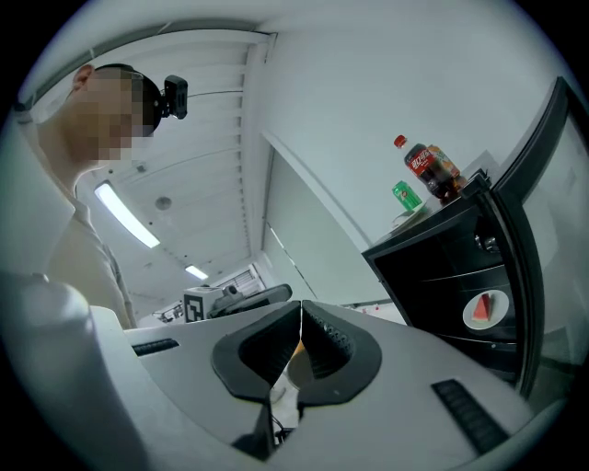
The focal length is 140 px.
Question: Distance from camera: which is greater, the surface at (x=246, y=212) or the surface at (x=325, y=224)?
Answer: surface at (x=246, y=212)

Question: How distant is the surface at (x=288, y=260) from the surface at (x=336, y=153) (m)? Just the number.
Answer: 2.1

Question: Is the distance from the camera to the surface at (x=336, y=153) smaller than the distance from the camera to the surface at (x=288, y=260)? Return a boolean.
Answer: True

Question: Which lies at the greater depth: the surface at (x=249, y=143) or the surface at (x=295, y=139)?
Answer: surface at (x=249, y=143)

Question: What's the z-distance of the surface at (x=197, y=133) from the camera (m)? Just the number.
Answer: 1.1

